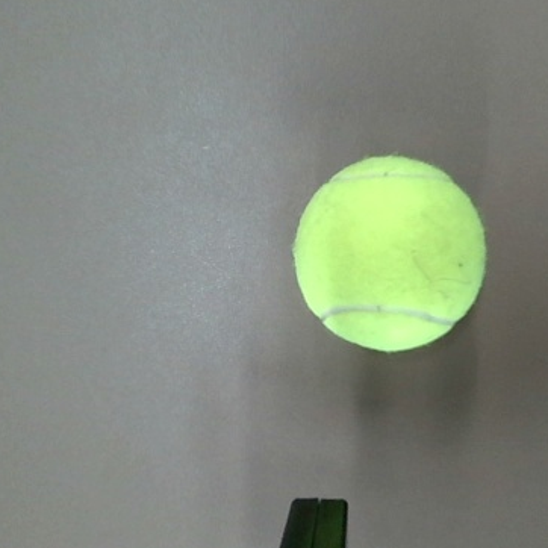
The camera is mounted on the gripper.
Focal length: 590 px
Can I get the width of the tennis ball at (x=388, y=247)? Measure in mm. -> approx. 63mm
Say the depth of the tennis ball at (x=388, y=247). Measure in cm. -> approx. 18.6cm
